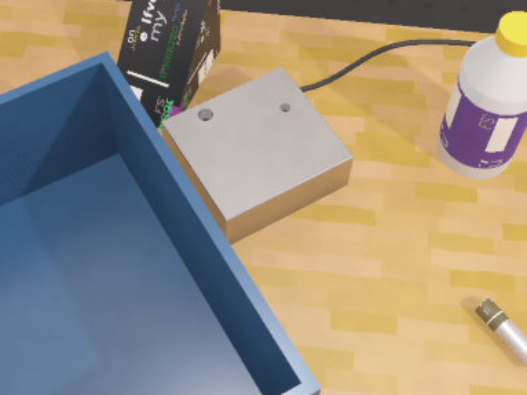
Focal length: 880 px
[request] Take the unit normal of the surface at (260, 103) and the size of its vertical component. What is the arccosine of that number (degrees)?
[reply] 0
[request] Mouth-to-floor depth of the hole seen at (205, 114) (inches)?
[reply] 0.5
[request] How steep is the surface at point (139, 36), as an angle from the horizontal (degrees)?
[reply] 48
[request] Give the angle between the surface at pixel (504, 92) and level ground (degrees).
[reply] 59
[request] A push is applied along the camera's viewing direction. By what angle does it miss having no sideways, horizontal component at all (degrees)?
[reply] 31
